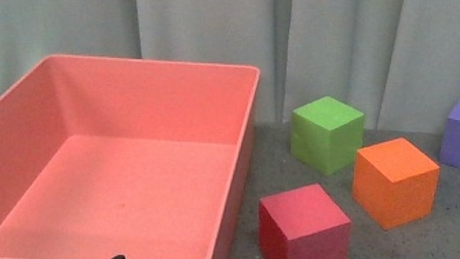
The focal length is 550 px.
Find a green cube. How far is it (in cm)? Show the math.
Pixel: (325, 127)
Opposite edges: (310, 164), (340, 102)
Size in pixels = √((340 − 310)² + (164 − 102)²) = 69 px
Physical size ≈ 8.2 cm
Depth = focal length × physical size / size in pixels = 550 × 8.2 / 69 = 65.4 cm
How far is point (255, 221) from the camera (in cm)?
55.9
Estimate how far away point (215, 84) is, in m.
0.632
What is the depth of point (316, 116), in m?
0.632
